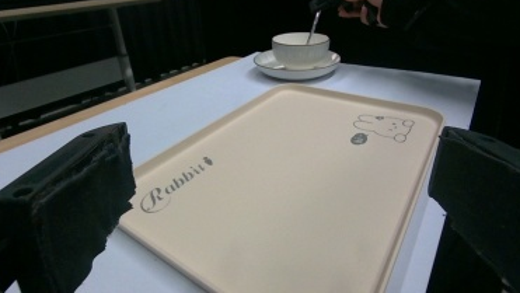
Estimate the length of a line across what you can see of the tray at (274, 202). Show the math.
True size ~ 27.9 cm
Edges: (139, 166), (409, 216)
Size in the image = sqrt((409 - 139)**2 + (216 - 166)**2) = 275 px
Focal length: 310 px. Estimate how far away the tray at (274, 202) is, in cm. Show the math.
Depth = focal length * true size / size in the image = 310 * 27.9 / 275 = 31.5 cm
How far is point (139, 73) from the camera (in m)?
2.318
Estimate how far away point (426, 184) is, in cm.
30.2
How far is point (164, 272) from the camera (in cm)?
23.1
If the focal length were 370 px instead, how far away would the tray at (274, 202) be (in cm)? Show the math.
Depth = focal length * true size / size in the image = 370 * 27.9 / 275 = 37.5 cm
